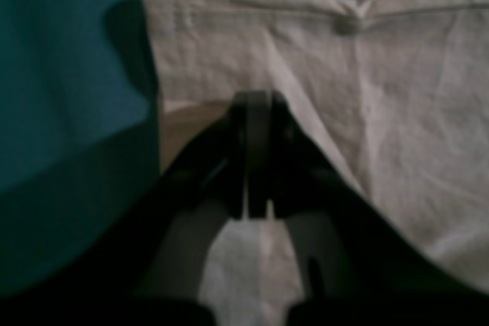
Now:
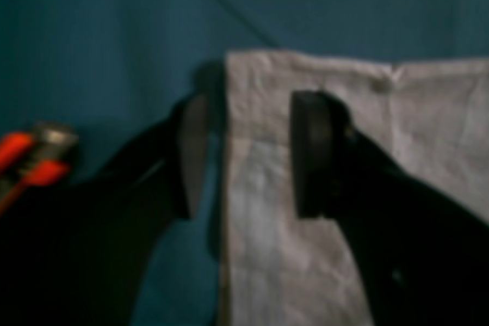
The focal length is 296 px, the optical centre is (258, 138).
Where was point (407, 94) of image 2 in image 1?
[375, 35]
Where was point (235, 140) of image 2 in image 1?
[168, 103]
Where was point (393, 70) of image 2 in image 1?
[359, 3]
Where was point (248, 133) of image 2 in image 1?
[183, 92]
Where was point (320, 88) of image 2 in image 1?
[270, 30]
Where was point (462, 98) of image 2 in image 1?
[438, 38]
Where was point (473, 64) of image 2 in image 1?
out of view
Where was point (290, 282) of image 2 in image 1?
[247, 270]
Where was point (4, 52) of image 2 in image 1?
out of view
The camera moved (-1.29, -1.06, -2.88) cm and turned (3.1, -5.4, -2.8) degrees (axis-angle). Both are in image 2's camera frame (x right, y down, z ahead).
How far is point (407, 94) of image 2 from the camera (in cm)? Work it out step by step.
In image 1: (375, 35)
Lens distortion: small
Corrected for the turn = (375, 35) rotated by (-3.1, 5.4, 2.8) degrees = (411, 55)
Shift in y = 55 - 94 = -39 px
Pixels from centre = 55 - 138 = -83 px
Depth = (focal length * move down - pixels from centre * move ahead) / shift = (296 * (-1.06) - (-83) * (-2.88)) / (-39) = (-313.76 - 239.04) / (-39) = -552.8 / (-39) = 14.2 cm
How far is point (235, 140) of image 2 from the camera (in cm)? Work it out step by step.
In image 1: (168, 103)
Lens distortion: small
Corrected for the turn = (168, 103) rotated by (-3.1, 5.4, 2.8) degrees = (199, 116)
Shift in x = 199 - 235 = -36 px
Pixels from centre = 199 - 258 = -59 px
Depth = (focal length * move right - pixels from centre * move ahead) / shift = (296 * (-1.29) - (-59) * (-2.88)) / (-36) = (-381.84 - 169.92) / (-36) = -551.76 / (-36) = 15.3 cm
